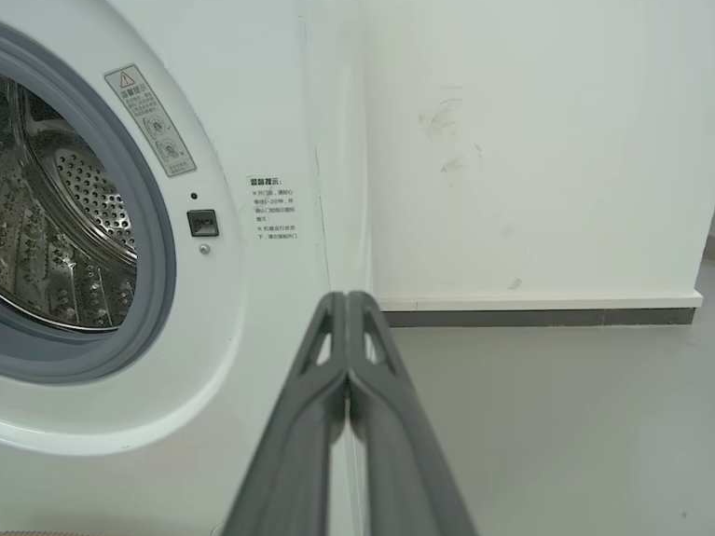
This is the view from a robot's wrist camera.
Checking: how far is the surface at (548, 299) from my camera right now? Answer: 40.4 in from the camera.
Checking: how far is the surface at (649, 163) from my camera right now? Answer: 35.2 in from the camera.
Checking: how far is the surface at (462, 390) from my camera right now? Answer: 34.8 in from the camera.
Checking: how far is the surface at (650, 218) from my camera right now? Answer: 36.8 in from the camera.
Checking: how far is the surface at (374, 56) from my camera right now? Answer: 34.2 in from the camera.
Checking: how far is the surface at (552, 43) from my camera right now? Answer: 32.7 in from the camera.
